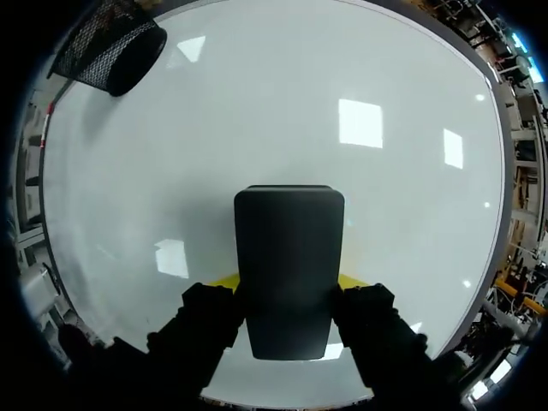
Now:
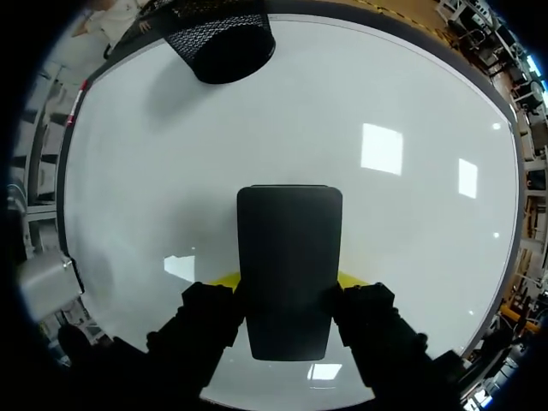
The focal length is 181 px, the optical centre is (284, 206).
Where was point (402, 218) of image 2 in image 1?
hidden
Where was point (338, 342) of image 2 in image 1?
hidden
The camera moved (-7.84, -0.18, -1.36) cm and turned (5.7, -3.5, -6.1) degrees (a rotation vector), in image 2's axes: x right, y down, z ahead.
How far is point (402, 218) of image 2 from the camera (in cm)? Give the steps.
Match in image 1: hidden, so can't triangulate
Estimated depth: about 11.8 cm
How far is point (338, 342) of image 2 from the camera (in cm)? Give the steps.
Match in image 1: hidden, so can't triangulate
Estimated depth: about 12.7 cm
